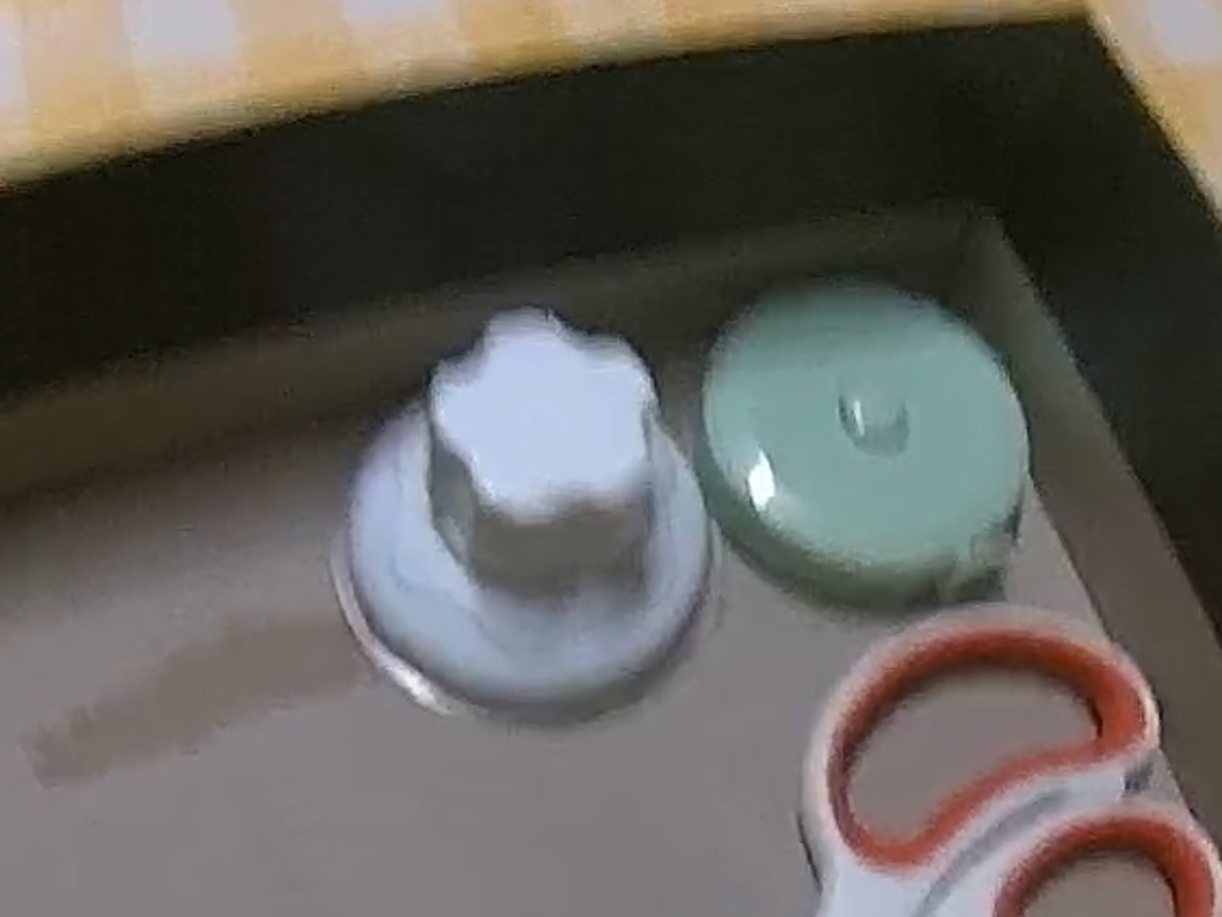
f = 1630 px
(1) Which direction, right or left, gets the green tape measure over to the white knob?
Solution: left
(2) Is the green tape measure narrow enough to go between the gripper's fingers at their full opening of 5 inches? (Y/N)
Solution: Y
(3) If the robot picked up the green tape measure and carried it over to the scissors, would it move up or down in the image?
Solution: down
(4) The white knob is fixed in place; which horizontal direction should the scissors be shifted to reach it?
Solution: left
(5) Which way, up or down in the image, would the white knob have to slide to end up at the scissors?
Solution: down
